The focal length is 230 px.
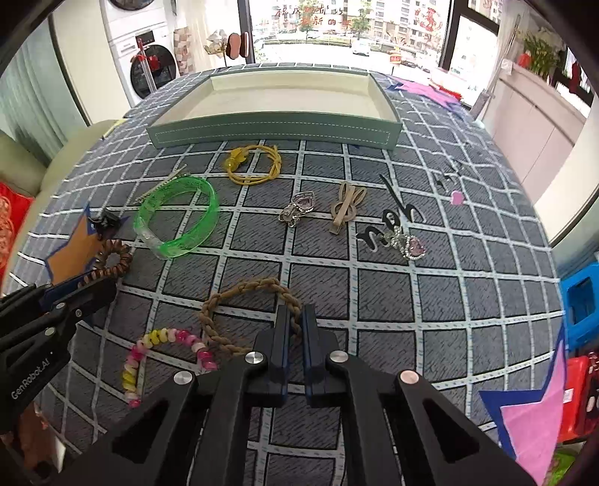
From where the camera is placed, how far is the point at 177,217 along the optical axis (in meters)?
0.172

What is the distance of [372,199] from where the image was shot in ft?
0.572

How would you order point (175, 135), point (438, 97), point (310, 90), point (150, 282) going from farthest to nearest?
point (438, 97) → point (310, 90) → point (175, 135) → point (150, 282)

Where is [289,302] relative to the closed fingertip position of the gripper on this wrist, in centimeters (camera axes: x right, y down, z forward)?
(-0.3, -0.9, 0.2)

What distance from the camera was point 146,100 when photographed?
0.372 meters

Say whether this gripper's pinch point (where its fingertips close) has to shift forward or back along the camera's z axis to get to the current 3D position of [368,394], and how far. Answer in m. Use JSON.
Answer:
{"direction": "back", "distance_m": 0.072}

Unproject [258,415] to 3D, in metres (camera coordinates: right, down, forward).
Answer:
(-0.019, 0.087, 0.102)

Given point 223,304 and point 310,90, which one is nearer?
point 223,304

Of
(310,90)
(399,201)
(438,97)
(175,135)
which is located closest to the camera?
(399,201)

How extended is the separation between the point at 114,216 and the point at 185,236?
0.323 feet

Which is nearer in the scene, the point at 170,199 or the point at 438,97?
the point at 170,199

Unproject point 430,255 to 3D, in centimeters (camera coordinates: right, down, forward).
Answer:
(10.0, 0.0, 14.7)

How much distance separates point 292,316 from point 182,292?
0.074 meters

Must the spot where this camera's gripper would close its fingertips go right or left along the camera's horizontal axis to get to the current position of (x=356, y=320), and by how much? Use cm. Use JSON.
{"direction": "right", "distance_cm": 3.6}

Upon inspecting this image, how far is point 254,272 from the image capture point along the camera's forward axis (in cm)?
14.5

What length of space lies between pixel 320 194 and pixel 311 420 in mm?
158

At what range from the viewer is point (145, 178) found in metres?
0.203

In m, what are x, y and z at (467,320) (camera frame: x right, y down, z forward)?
(0.119, 0.044, 0.121)

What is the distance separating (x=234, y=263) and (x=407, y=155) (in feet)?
0.665

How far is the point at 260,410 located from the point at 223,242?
112 mm

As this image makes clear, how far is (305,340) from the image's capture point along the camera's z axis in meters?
0.091

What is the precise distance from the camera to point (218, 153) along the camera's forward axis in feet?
0.698

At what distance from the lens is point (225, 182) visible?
0.618 ft

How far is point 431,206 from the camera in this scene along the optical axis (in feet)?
0.561

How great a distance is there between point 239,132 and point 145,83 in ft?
5.402

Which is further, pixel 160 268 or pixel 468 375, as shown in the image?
pixel 160 268

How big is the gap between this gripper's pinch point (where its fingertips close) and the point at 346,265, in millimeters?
47
